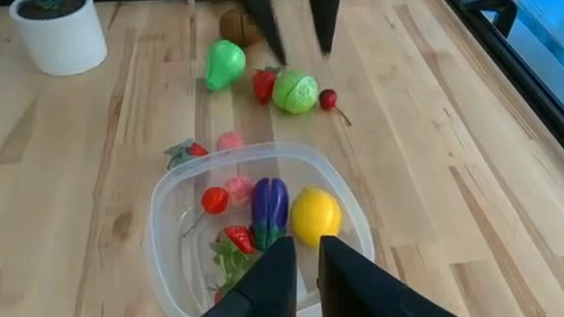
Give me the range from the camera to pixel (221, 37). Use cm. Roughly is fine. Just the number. 63
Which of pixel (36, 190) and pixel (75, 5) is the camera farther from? pixel (75, 5)
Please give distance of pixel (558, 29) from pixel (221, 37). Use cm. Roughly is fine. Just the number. 306
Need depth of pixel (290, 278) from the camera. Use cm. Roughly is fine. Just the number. 8
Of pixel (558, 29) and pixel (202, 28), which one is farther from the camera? pixel (558, 29)
